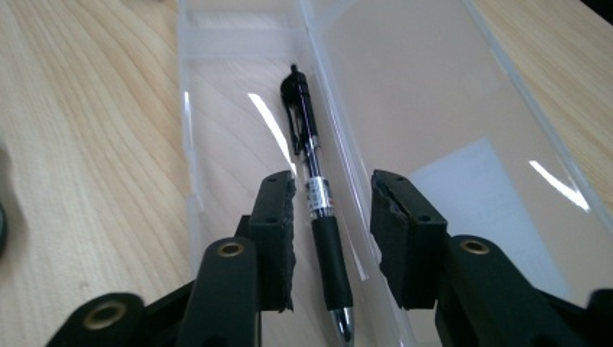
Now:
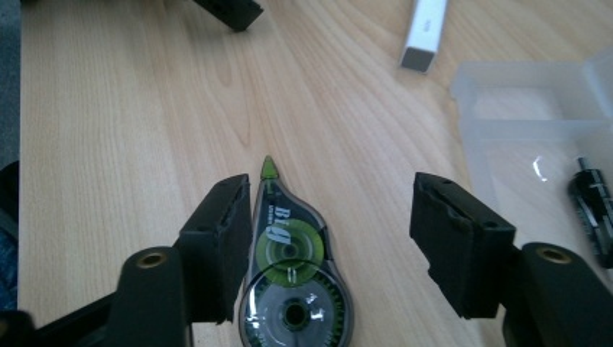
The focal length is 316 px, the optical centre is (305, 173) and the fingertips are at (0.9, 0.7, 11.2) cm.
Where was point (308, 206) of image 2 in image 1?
out of view
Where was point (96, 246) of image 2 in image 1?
out of view
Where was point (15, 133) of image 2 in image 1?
out of view
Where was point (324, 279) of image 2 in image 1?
out of view
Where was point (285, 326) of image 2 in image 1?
out of view
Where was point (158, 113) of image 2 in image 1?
out of view
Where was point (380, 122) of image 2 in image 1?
[98, 44]
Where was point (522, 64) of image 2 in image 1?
out of view
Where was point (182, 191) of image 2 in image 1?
out of view
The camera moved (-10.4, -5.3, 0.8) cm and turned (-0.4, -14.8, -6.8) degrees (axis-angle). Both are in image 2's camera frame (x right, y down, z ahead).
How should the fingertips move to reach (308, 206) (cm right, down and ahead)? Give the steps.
Same point in image 1: out of view, so can't triangulate
Depth ≈ 15.8 cm
Right of the camera = (x − centre x) × depth / focal length = (308 − 305) × 15.8 / 316 = 0.2 cm
Down from the camera = (y − centre y) × depth / focal length = (206 − 173) × 15.8 / 316 = 1.6 cm
Offset = (right, down, depth) − fingertips = (0.2, 1.6, 15.8) − (0.9, 0.7, 11.2) = (-0.7, 0.9, 4.6) cm
Between the fingers? no
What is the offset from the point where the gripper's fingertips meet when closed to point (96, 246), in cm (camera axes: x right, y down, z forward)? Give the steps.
Same point in image 1: out of view, so can't triangulate
Depth ≈ 15.7 cm
Right of the camera ≈ -10.6 cm
Down from the camera ≈ 3.7 cm
Offset = (right, down, depth) − fingertips = (-10.6, 3.7, 15.7) − (0.9, 0.7, 11.2) = (-11.5, 3.0, 4.5) cm
Between the fingers? no
